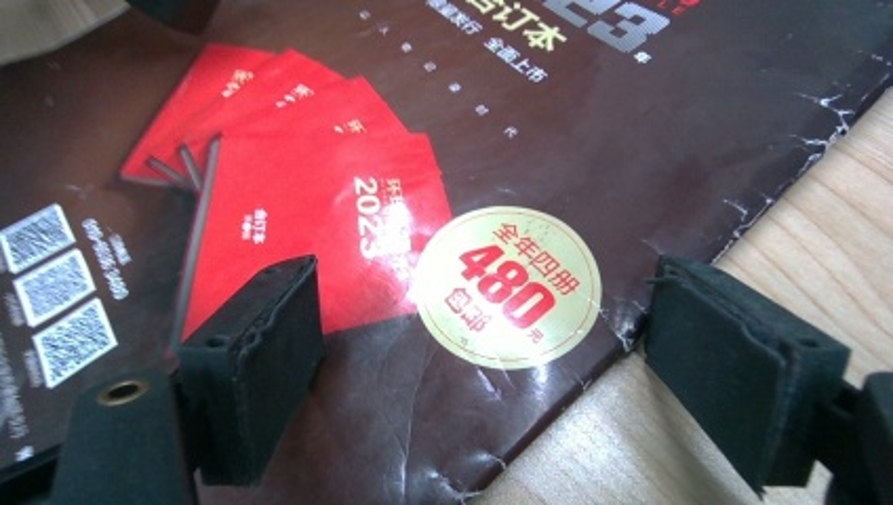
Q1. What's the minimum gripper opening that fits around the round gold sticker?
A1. 43 mm.

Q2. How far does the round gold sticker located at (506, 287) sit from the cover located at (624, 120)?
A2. 62 mm.

